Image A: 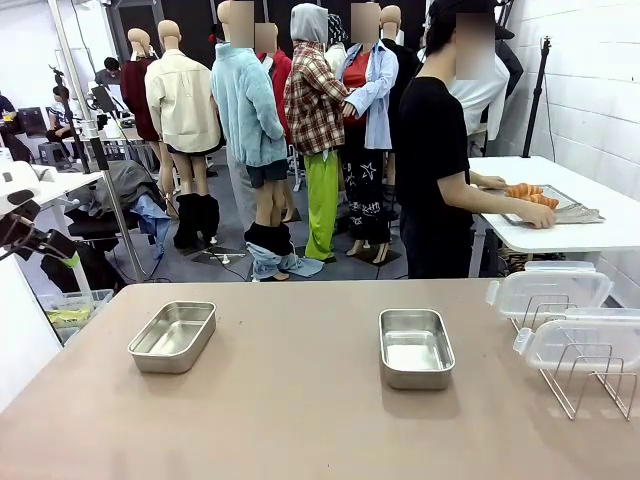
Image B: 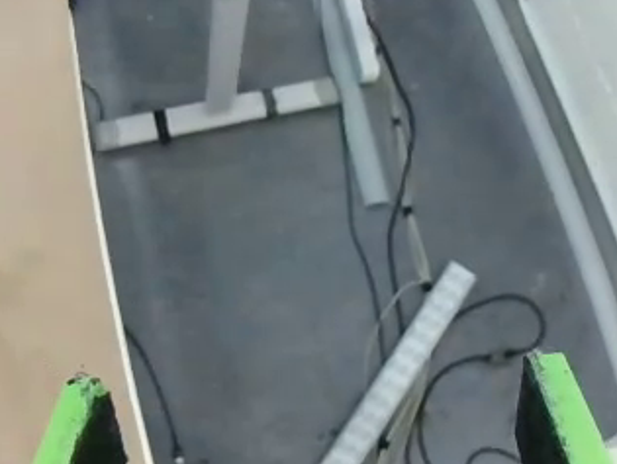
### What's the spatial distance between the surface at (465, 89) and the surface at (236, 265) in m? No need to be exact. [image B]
0.6

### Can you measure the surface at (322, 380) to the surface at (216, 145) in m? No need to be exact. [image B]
0.5

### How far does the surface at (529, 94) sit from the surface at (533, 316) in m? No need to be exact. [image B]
0.5

